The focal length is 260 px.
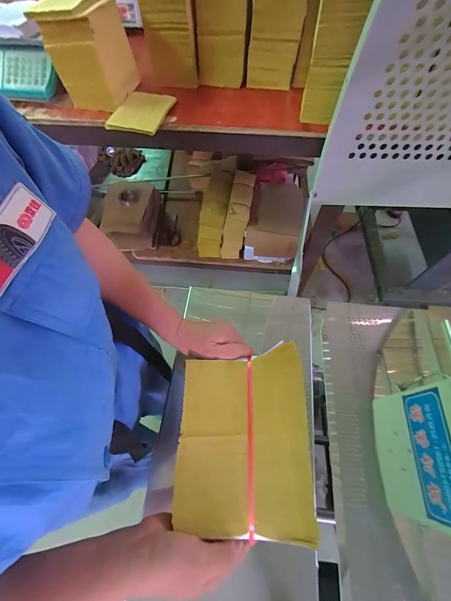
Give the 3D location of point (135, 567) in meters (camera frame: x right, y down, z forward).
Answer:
(-0.087, 0.258, 0.248)

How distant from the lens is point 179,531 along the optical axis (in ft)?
0.91

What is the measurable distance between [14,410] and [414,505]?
2.488 feet

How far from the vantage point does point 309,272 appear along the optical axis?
106.8cm

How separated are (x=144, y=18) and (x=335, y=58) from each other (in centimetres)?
44.8

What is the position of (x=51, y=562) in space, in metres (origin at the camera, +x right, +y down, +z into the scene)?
(-0.170, 0.257, 0.252)

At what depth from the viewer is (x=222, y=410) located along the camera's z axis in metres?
0.33

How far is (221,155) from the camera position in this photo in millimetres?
1077

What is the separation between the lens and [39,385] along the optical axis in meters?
0.17

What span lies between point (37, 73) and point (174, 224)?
62.4cm

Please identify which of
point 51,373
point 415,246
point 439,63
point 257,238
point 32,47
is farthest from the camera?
point 415,246

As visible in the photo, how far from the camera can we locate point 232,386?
339 mm

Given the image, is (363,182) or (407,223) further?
(407,223)

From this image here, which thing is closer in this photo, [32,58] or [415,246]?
[32,58]

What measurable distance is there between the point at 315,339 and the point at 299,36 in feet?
3.68

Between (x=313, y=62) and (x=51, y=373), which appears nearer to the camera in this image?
(x=51, y=373)

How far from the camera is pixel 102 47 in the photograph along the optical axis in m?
0.59

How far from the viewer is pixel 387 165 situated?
494mm

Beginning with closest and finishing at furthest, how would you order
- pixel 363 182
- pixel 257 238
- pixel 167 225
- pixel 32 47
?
1. pixel 363 182
2. pixel 32 47
3. pixel 257 238
4. pixel 167 225

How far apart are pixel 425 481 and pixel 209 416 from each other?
515 millimetres

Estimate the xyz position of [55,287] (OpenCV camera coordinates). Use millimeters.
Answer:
(-115, -9, 174)

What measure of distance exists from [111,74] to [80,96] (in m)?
0.10

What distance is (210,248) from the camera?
101.7 cm
